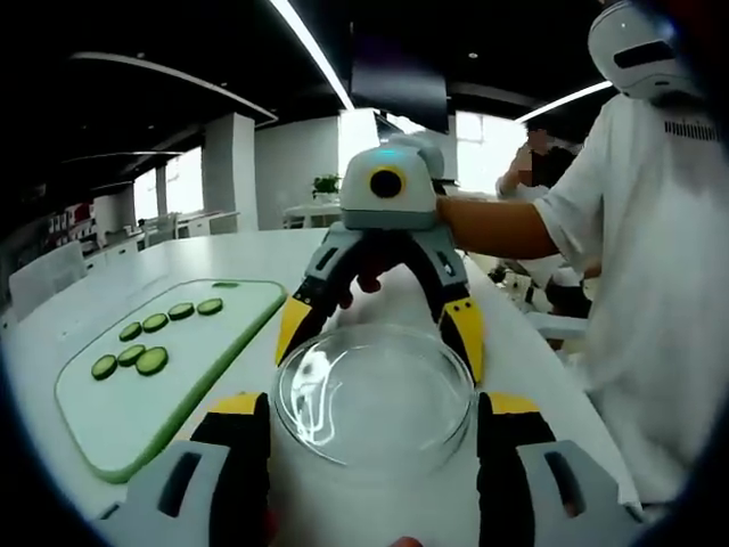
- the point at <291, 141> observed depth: 4.26 m
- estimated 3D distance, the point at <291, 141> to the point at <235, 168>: 1.48 m
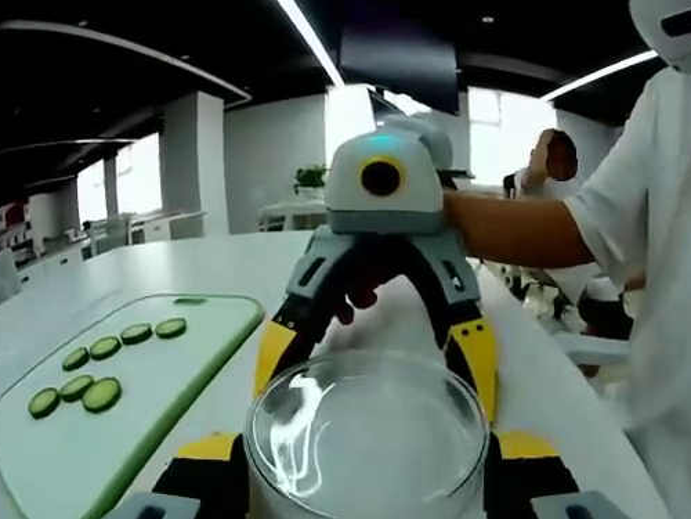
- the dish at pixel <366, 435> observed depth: 0.11 m
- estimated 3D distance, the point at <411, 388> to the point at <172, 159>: 4.74 m
